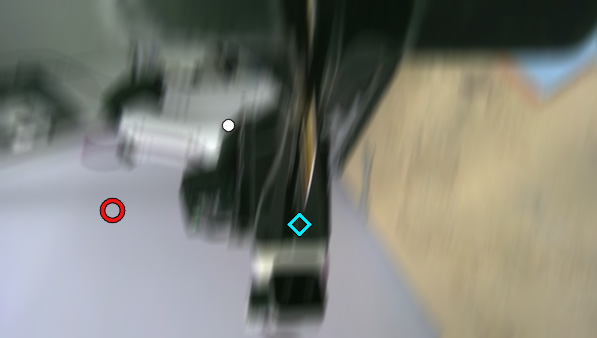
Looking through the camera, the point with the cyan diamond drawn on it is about 210 mm away.
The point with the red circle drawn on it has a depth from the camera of 655 mm.
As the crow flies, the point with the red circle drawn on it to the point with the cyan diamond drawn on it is 600 mm.
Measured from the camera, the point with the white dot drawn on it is 361 mm away.
